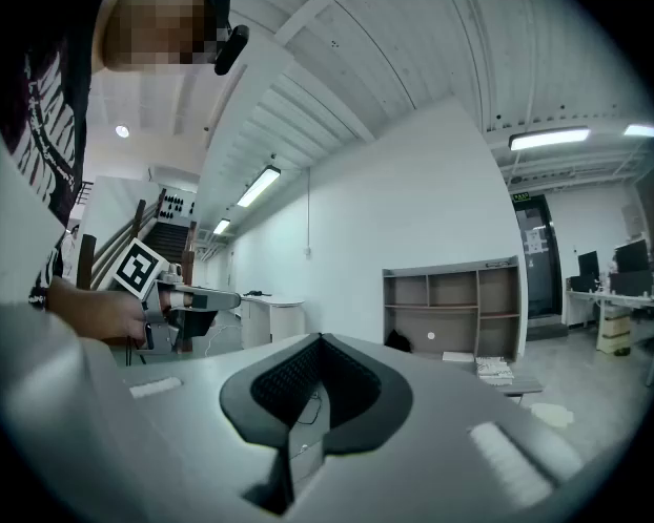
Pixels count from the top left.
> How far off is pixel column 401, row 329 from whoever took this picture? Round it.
1.1 m
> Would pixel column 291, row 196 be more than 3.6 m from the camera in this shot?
no
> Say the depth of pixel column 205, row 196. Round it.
2.3 m
